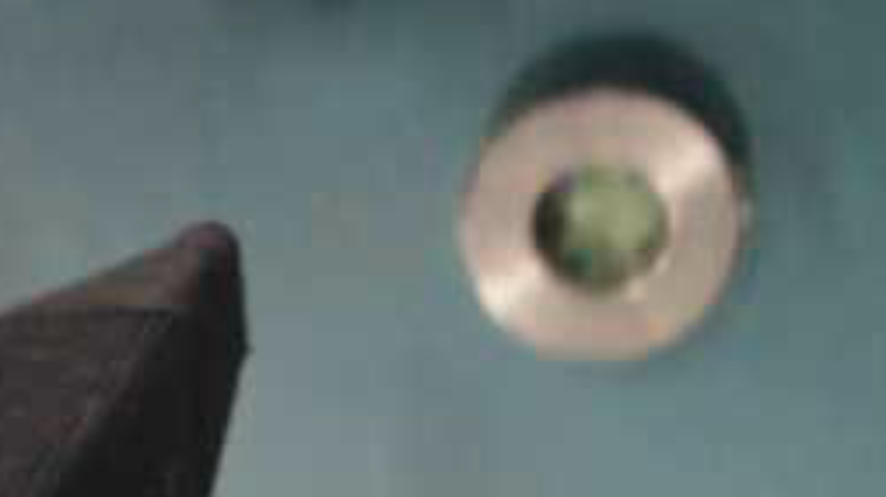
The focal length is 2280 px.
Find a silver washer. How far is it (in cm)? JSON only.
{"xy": [607, 222], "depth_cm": 20.5}
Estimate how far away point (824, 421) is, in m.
0.211
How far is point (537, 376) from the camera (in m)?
0.210
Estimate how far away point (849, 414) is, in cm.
21.0
